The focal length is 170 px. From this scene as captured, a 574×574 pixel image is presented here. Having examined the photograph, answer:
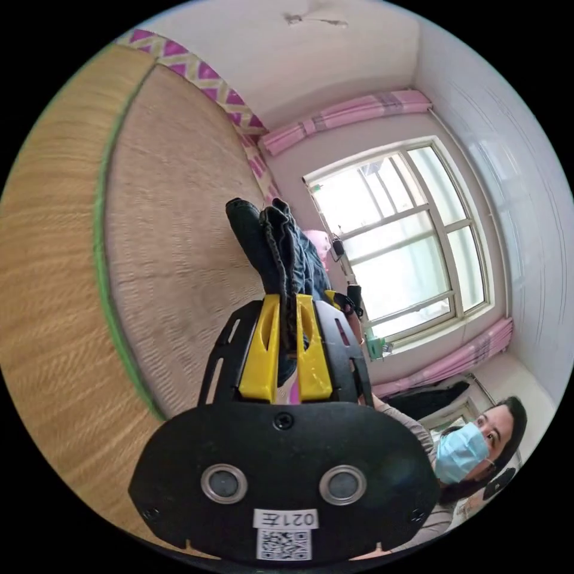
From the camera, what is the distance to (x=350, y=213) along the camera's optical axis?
190.7 cm

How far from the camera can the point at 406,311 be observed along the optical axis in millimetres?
1895

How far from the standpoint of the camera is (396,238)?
70.22 inches

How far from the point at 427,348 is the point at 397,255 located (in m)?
1.267

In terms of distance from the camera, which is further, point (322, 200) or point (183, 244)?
point (322, 200)

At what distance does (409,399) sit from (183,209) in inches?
101.96

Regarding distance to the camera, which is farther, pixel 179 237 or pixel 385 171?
pixel 385 171

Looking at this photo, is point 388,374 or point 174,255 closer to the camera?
point 174,255

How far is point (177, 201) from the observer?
381 mm

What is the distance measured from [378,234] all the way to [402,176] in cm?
89.0

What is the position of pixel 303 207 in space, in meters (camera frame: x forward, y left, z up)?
(1.889, -0.183, 1.017)

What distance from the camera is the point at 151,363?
211 mm

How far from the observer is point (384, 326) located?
2008 mm

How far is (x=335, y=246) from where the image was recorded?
1.869 meters

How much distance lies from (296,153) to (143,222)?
2.171 meters

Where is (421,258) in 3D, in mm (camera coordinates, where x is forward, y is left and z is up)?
(1741, -1695, 429)

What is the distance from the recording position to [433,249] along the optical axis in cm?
166.1

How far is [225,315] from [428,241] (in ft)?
7.930

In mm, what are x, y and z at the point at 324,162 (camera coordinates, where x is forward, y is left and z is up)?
(1671, -437, 1565)

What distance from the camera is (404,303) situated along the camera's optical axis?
1.901 metres

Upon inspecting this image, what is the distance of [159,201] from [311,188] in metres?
1.970
